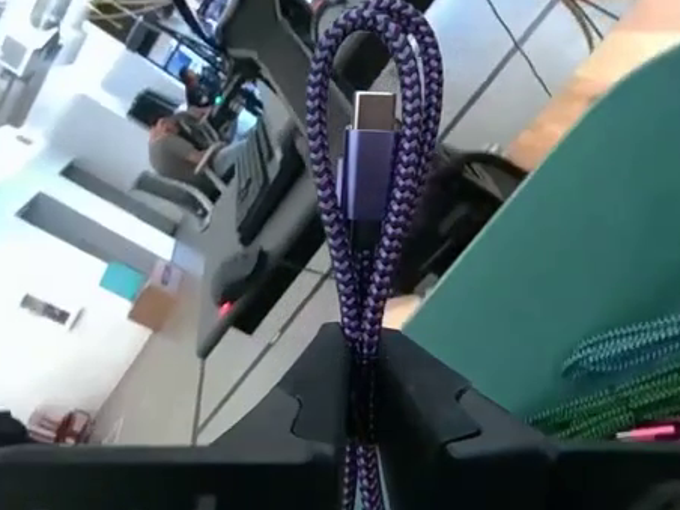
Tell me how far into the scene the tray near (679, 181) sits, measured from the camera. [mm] Roughly 220 millimetres from the viewpoint.
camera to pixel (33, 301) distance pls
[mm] Close to 4945 millimetres.
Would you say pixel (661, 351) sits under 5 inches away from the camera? no
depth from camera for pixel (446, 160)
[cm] Around 27.7 centimetres.
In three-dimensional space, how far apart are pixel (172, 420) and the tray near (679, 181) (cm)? Estimated: 373.3 centimetres.
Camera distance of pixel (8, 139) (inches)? Approximately 192.4 inches.
